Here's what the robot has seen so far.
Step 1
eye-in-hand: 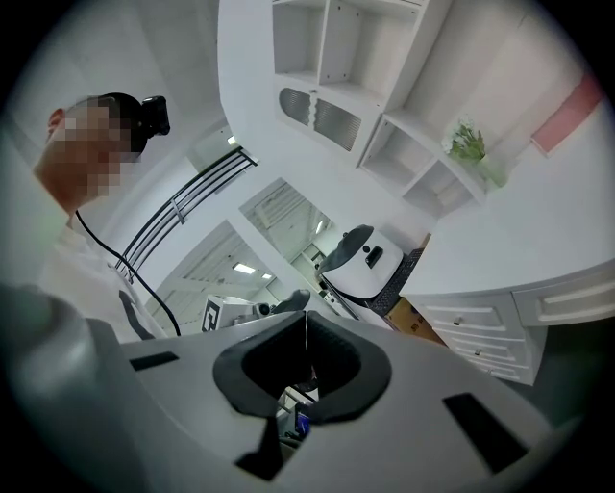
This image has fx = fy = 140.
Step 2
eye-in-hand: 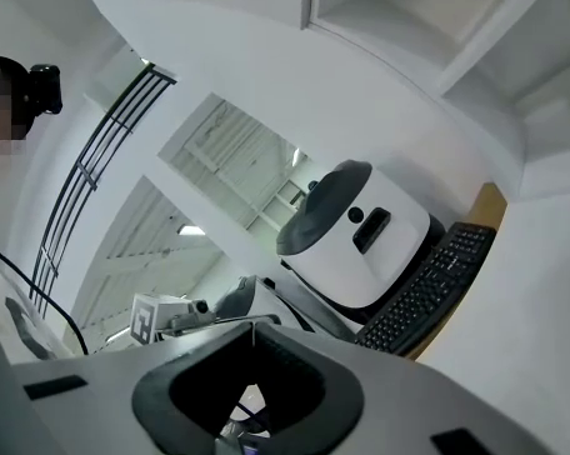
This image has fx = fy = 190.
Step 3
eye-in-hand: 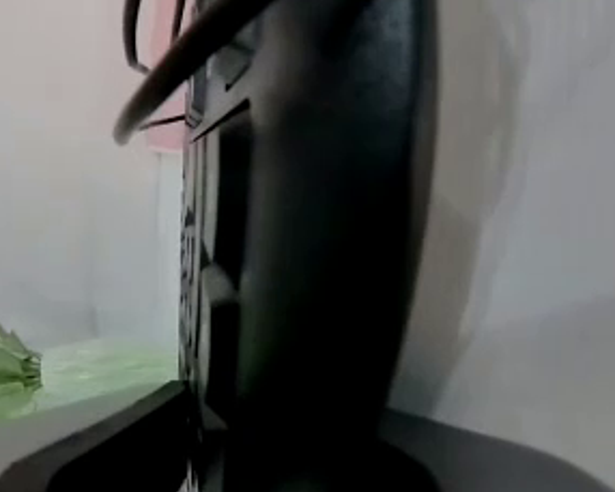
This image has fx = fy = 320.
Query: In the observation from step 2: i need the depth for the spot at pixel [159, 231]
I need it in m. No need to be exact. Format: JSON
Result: {"estimate_m": 2.57}
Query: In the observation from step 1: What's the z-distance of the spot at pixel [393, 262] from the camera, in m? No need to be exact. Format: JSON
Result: {"estimate_m": 0.89}
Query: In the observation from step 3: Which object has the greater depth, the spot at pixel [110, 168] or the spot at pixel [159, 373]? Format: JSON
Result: {"estimate": "spot at pixel [110, 168]"}
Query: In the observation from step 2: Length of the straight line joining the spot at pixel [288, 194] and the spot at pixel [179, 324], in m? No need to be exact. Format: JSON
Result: {"estimate_m": 4.94}
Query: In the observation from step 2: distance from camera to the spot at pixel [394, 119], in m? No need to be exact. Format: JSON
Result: {"estimate_m": 0.60}
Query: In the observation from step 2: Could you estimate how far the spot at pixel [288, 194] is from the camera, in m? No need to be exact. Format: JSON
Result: {"estimate_m": 5.02}
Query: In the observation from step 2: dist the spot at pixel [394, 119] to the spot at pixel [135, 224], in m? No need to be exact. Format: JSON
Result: {"estimate_m": 2.72}
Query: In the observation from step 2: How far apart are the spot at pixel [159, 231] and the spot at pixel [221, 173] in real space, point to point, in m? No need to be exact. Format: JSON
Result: {"estimate_m": 1.37}
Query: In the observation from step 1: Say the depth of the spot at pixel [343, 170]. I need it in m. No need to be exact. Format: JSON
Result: {"estimate_m": 1.08}
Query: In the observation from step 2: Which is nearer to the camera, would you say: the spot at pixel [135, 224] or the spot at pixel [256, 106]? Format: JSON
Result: {"estimate": "spot at pixel [256, 106]"}
